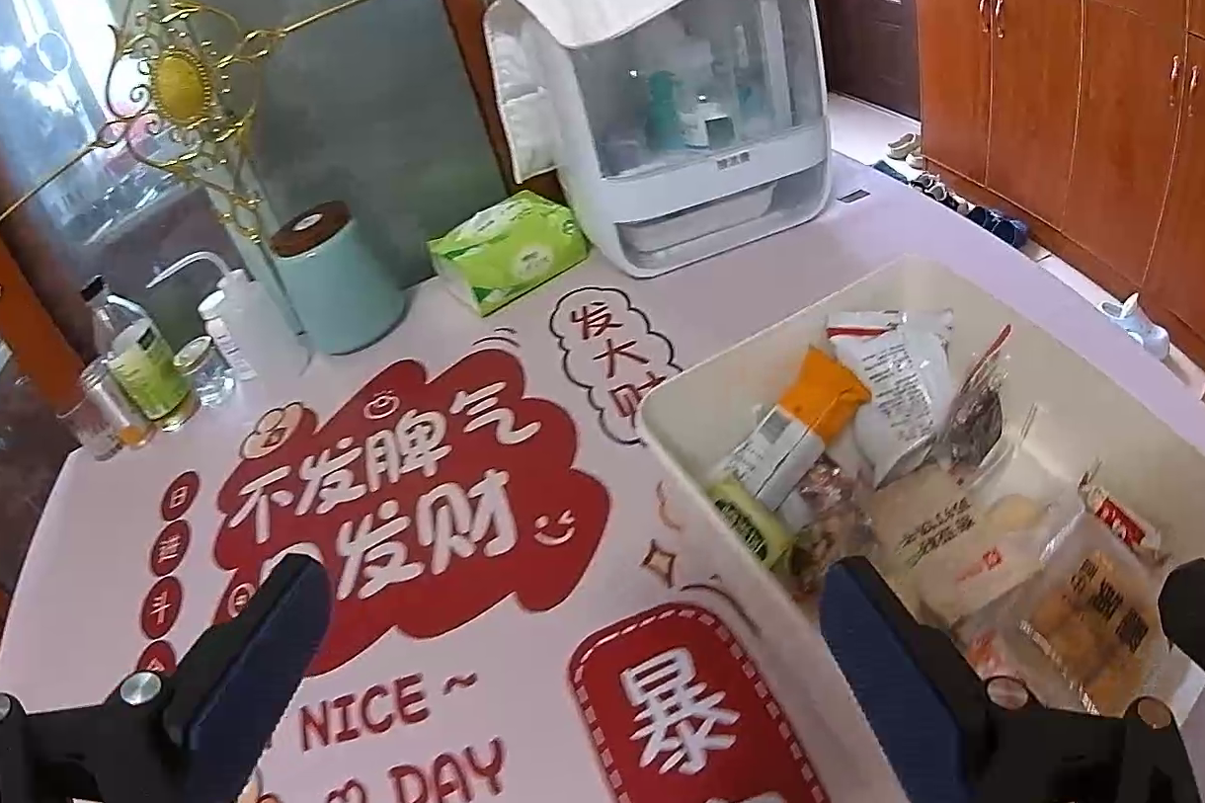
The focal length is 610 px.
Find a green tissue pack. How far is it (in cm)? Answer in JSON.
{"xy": [514, 246], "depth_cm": 57.3}
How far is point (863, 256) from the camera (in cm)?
52.0
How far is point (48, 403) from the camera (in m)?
0.591
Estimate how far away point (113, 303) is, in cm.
52.6
